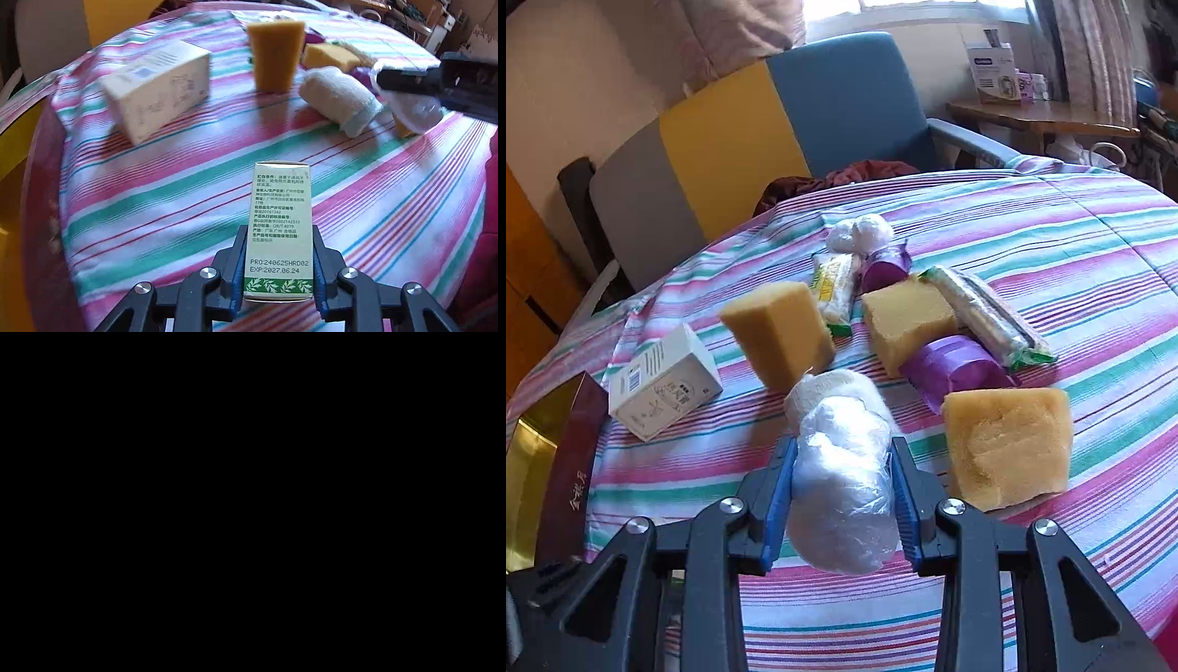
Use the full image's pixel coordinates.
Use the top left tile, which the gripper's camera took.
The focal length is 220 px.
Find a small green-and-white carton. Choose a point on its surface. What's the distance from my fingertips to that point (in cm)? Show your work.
Where the fingertips would meet: pixel (277, 230), depth ≈ 13.1 cm
Small green-and-white carton: pixel (280, 227), depth ≈ 9.7 cm
Ahead = object depth - fingertip depth = 9.7 - 13.1 = -3.4 cm
Right of the fingertips ≈ 0.1 cm
Down from the fingertips ≈ -1.0 cm
Distance = √(ahead² + right² + down²) = √((-3.4)² + 0.1² + (-1.0)²) = 3.5 cm
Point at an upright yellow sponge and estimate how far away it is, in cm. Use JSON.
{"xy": [276, 56], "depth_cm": 19.0}
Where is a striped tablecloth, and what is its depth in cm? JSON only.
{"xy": [158, 195], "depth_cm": 13.8}
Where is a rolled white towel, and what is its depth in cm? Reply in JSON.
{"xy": [336, 99], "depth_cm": 18.2}
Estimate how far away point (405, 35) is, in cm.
141.8
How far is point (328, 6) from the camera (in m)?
0.74
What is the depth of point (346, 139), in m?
0.20
